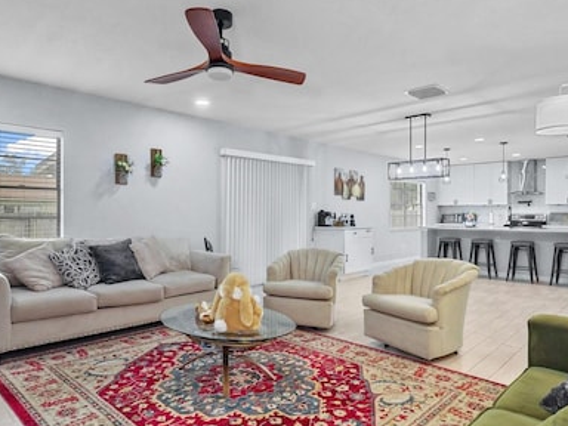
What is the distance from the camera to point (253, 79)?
426 cm

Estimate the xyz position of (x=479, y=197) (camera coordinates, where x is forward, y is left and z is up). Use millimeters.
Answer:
(10384, -4777, 373)

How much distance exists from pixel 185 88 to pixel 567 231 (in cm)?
628

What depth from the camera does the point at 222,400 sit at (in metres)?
2.61

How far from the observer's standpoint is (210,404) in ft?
8.40

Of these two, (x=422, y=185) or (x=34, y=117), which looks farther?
(x=422, y=185)

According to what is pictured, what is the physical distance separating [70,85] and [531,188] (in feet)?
31.2

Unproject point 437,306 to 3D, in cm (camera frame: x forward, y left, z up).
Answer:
(332, -120, -74)

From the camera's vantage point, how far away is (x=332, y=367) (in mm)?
3194

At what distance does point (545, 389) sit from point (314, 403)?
127 centimetres

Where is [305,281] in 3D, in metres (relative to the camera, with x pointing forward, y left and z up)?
(4.47, -0.22, -0.74)

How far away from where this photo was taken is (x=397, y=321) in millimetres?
3529

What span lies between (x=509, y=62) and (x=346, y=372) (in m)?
3.03

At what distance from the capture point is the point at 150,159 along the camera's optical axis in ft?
17.3

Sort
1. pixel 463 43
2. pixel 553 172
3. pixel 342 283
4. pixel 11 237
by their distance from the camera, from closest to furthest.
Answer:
1. pixel 463 43
2. pixel 11 237
3. pixel 342 283
4. pixel 553 172

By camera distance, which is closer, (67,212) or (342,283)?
(67,212)

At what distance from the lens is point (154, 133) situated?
5326 mm

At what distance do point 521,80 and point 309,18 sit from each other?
8.40 ft

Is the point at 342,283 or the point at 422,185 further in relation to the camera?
the point at 422,185

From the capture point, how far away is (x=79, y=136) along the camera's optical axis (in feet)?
15.3

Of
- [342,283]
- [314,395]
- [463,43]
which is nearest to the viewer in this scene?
[314,395]

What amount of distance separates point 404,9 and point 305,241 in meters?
5.00

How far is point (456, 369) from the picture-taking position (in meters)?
3.26
